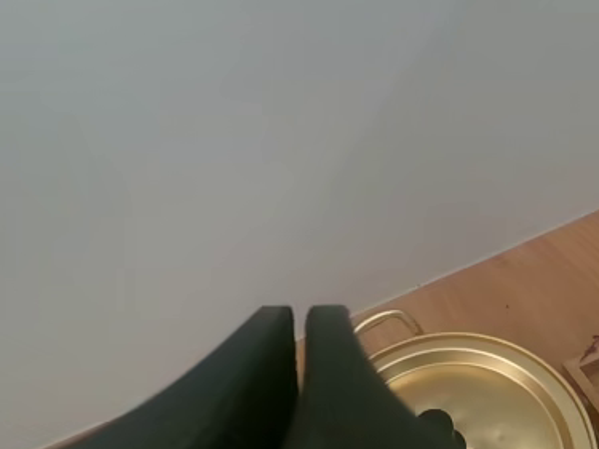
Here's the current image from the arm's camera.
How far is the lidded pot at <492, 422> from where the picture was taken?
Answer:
Its depth is about 0.352 metres.
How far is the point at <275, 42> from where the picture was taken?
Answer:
Its depth is about 0.406 metres.
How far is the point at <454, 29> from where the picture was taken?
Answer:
Its depth is about 0.426 metres.
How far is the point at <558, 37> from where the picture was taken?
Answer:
Its depth is about 0.445 metres.
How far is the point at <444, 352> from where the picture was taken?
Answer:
Its depth is about 0.402 metres.
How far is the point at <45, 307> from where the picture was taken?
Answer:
Its depth is about 0.483 metres.
